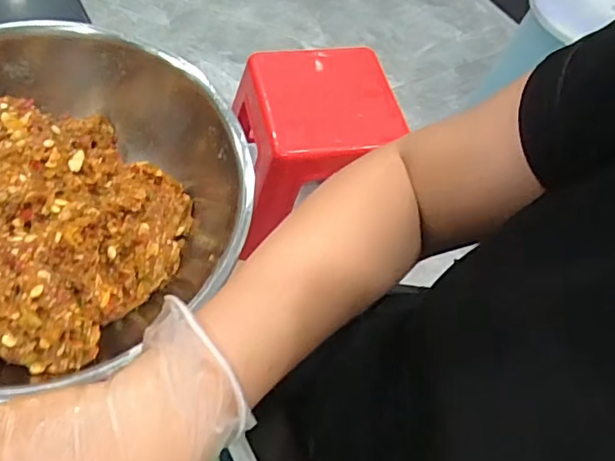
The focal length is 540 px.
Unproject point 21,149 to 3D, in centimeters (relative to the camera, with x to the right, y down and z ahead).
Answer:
(-22.3, -6.3, 39.3)

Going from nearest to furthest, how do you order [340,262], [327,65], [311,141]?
[340,262] → [311,141] → [327,65]

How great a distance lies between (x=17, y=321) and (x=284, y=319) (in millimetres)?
185

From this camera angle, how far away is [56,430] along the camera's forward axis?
0.237 meters

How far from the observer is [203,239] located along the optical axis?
463 mm

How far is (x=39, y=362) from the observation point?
14.04 inches

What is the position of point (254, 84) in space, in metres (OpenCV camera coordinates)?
(-0.107, -0.294, 1.072)

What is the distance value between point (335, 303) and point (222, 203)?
0.217 metres

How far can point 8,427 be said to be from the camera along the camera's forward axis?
241mm

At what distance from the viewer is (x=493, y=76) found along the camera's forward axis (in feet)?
6.009

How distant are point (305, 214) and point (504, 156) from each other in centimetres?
11.1

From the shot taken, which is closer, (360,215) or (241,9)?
(360,215)

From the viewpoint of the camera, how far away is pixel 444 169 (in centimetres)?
32.1

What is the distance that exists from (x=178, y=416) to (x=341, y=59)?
0.991 m

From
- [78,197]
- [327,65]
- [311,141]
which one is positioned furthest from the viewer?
[327,65]

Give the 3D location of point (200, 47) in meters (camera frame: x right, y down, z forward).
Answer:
(-0.355, -0.615, 1.753)

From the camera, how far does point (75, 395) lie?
0.249 meters

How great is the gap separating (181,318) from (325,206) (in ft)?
0.395

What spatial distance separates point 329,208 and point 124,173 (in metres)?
0.200

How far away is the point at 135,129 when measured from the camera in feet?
1.597

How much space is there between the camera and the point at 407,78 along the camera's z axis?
1.890 m

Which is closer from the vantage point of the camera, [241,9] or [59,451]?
[59,451]

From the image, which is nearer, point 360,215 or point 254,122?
point 360,215
